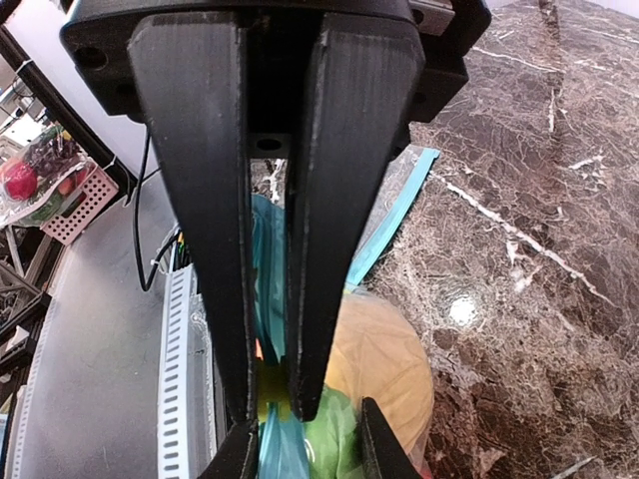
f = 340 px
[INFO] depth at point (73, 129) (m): 0.54
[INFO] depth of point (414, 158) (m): 0.33
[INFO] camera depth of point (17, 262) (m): 2.48
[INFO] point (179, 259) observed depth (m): 0.40
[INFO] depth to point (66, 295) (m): 0.52
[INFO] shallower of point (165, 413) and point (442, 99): point (442, 99)
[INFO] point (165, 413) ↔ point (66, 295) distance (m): 0.41
